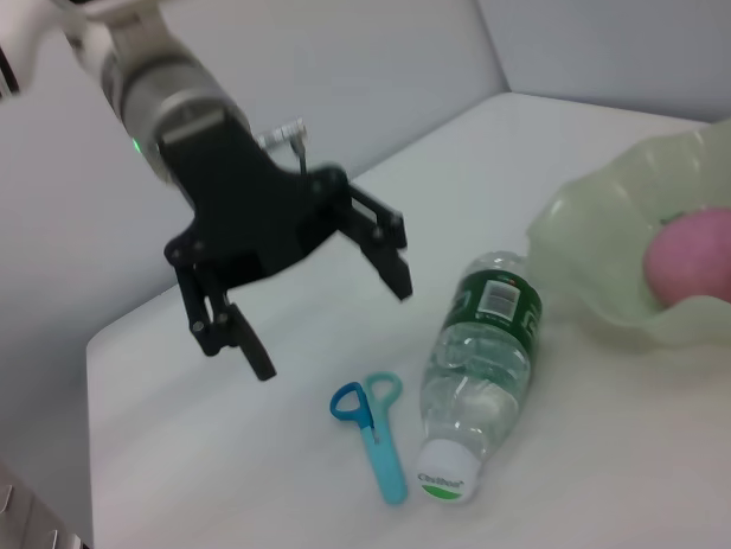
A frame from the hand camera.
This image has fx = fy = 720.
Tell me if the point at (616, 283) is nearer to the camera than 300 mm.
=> no
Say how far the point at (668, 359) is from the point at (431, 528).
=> 166 mm
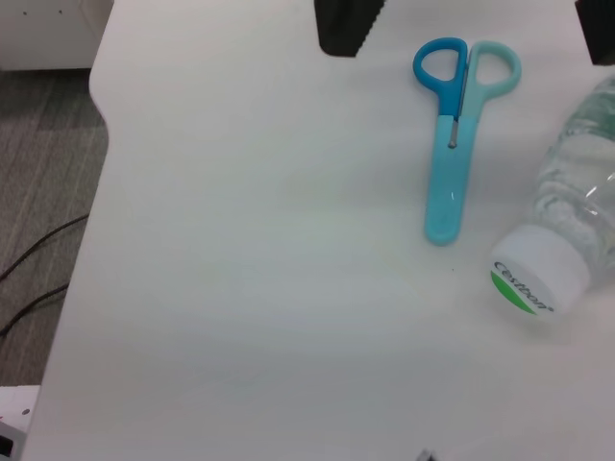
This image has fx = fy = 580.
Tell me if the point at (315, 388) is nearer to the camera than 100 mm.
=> no
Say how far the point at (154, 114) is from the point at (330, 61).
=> 100 mm
